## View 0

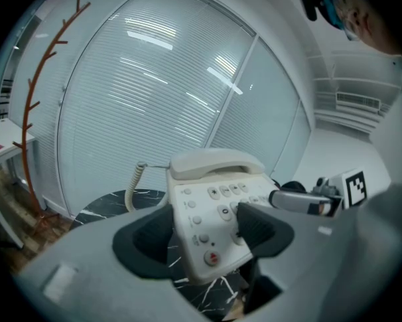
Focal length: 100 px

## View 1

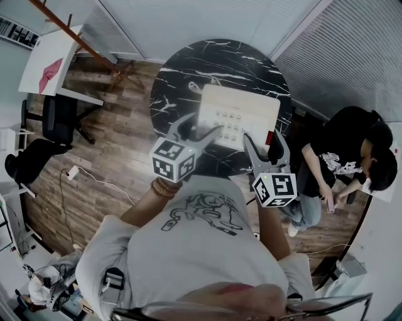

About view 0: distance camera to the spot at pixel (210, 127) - 74.3 centimeters
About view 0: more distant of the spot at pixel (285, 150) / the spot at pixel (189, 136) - The spot at pixel (285, 150)
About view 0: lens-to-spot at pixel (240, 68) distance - 62.6 centimeters
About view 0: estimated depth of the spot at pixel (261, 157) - 109.7 centimeters
